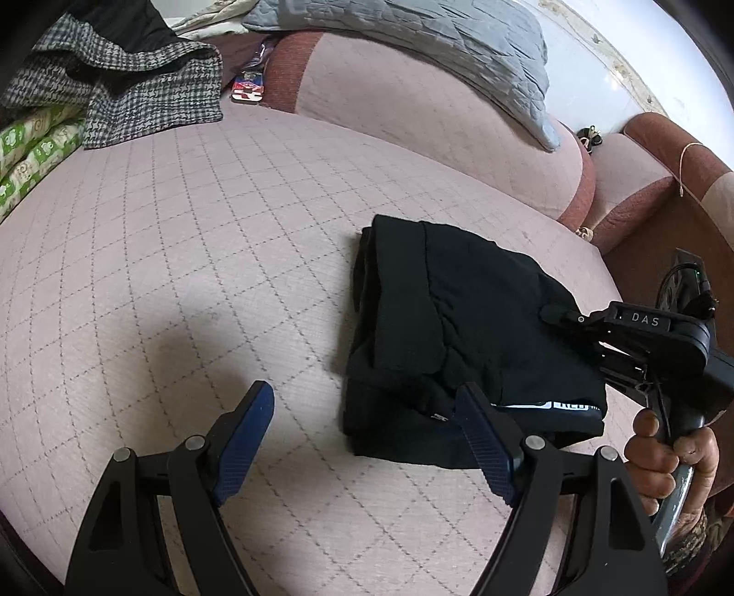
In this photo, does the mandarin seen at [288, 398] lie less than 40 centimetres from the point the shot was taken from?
This image doesn't seem to have a mandarin in it.
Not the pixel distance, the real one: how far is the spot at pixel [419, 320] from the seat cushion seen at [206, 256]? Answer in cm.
Around 16.5 centimetres
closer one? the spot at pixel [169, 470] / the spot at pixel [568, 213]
The spot at pixel [169, 470]
